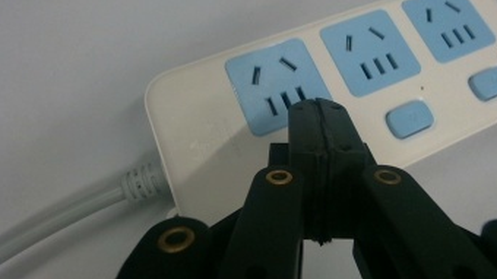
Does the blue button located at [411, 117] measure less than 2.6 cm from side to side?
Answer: Yes
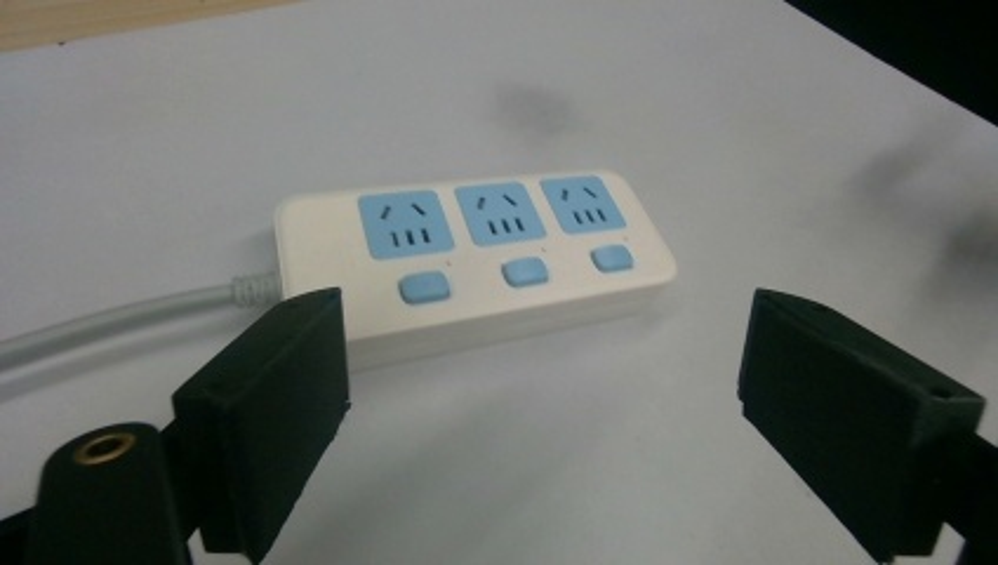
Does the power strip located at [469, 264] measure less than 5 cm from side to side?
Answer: No
